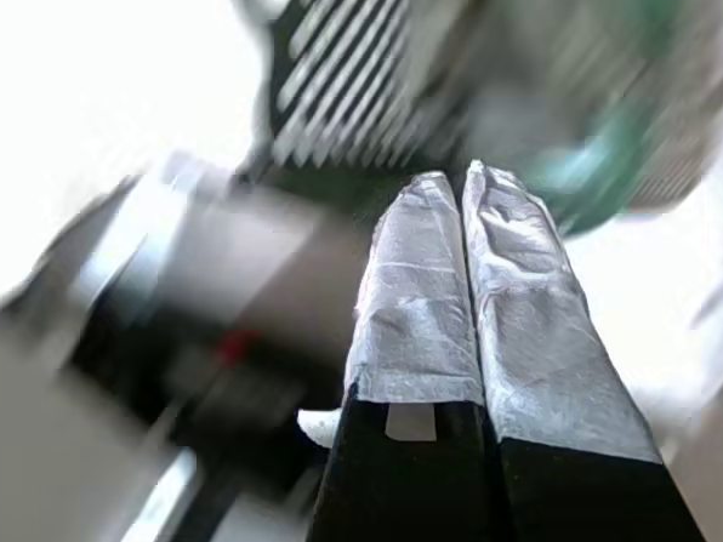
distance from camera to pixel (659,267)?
73.8cm
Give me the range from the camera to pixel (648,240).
73.7cm
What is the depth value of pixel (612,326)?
75.7cm
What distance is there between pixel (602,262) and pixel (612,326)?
6.3cm
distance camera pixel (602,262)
75.5cm
